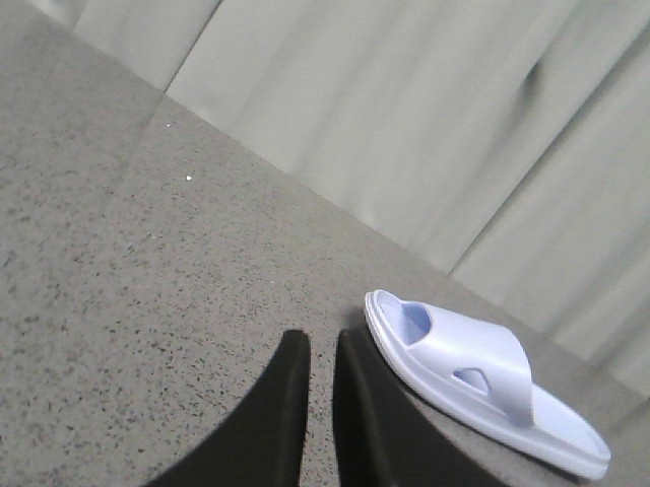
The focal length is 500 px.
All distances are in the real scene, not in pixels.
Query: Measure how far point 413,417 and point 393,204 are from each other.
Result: 23.3 inches
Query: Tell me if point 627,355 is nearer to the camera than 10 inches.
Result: no
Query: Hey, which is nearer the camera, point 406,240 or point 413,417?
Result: point 413,417
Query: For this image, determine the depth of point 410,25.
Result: 23.3 inches
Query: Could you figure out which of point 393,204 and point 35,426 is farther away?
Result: point 393,204
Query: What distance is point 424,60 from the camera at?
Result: 23.7 inches
